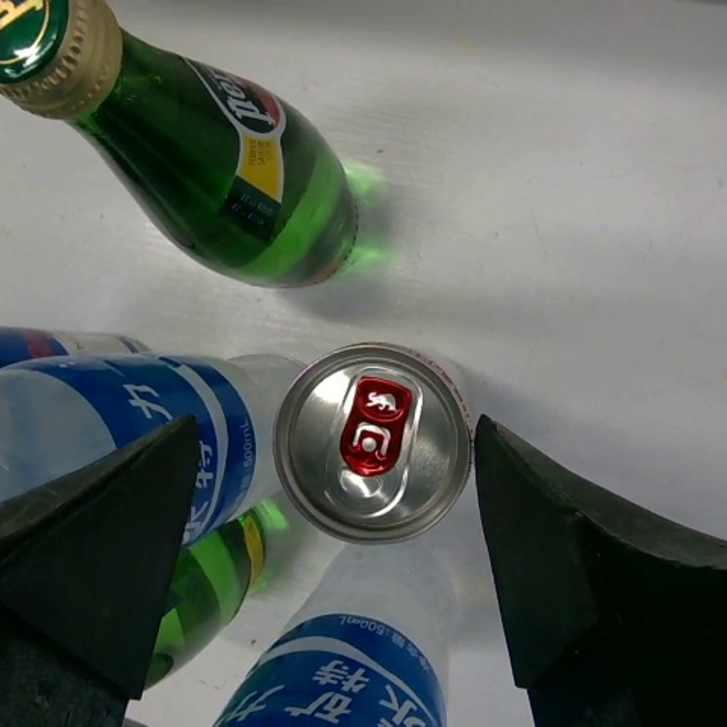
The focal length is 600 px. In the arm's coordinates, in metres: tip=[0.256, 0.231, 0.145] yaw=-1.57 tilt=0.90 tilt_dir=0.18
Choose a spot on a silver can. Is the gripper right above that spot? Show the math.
Silver can: at (374, 447)
Spot straight below the gripper: (337, 432)
Offset right in the picture ≈ 0.010 m
Offset up in the picture ≈ -0.004 m
Picture right, in the arm's axes = (cos(yaw), sin(yaw)) = (cos(-1.57), sin(-1.57)) = (0.001, -1.000)
Picture up, in the arm's axes = (-sin(yaw), cos(yaw)) = (1.000, 0.001)
Move = offset right * picture right + offset up * picture up = 0.010 * (0.001, -1.000) + (-0.004) * (1.000, 0.001) = (-0.004, -0.010) m
Goal = tip + move = (0.256, 0.231) + (-0.004, -0.010) = (0.252, 0.221) m
Length of the move = sqrt((-0.004)^2 + (-0.010)^2) = 0.011 m
Lined up (within 0.02 m)? 0.011 < 0.02, so yes
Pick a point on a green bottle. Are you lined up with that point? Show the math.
Green bottle: at (215, 571)
Spot straight below the gripper: (337, 432)
Offset right in the picture ≈ -0.069 m
Offset up in the picture ≈ -0.065 m
Picture right, in the arm's axes = (cos(yaw), sin(yaw)) = (cos(-1.57), sin(-1.57)) = (0.001, -1.000)
Picture up, in the arm's axes = (-sin(yaw), cos(yaw)) = (1.000, 0.001)
Move = offset right * picture right + offset up * picture up = -0.069 * (0.001, -1.000) + (-0.065) * (1.000, 0.001) = (-0.065, 0.069) m
Goal = tip + move = (0.256, 0.231) + (-0.065, 0.069) = (0.191, 0.300) m
Length of the move = sqrt((-0.065)^2 + 0.069^2) = 0.095 m
Lined up (within 0.02 m)? 0.095 >= 0.02, so no
